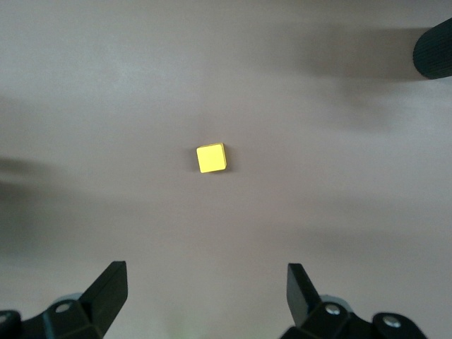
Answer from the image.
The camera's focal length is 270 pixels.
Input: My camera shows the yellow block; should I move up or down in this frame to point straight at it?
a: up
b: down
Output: a
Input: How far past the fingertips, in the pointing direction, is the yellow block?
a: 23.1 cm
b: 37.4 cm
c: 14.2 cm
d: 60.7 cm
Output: b
